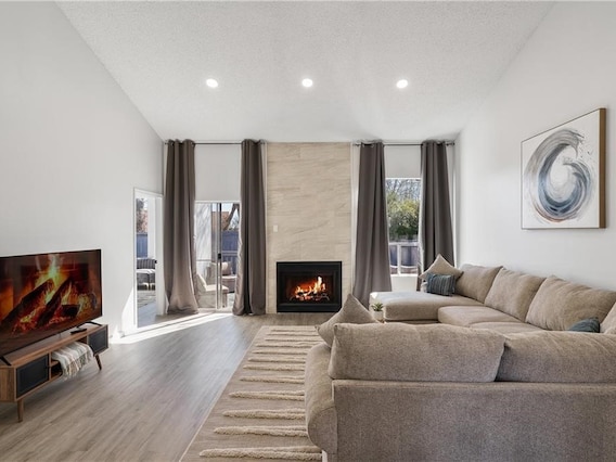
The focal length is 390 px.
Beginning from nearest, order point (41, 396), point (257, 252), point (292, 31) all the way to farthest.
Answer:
1. point (41, 396)
2. point (292, 31)
3. point (257, 252)

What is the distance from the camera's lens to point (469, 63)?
4.55 metres

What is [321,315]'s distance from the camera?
20.6ft

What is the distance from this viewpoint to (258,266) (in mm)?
6330

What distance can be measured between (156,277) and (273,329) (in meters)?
2.39

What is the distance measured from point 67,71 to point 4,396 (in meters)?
3.07

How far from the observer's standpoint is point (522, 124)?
4.36 meters

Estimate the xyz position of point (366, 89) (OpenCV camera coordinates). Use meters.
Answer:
(0.75, -1.84, 5.08)

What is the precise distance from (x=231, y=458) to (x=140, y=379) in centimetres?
170

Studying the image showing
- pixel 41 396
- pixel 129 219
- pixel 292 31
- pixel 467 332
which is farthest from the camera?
pixel 129 219

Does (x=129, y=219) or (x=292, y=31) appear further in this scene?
(x=129, y=219)

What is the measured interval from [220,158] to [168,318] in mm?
2680

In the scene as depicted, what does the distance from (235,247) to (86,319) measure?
2.92m

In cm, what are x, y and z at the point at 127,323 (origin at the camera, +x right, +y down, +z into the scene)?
(-236, 121, 515)

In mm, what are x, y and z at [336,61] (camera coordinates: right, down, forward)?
(337, -1987, 4582)

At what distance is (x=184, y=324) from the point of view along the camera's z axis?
559 centimetres

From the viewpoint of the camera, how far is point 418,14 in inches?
154

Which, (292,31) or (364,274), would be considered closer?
(292,31)

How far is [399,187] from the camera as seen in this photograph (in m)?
6.57

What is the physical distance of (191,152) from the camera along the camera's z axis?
21.2ft

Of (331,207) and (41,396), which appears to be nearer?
(41,396)

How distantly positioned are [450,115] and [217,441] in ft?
16.8

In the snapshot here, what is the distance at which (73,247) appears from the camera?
4039mm
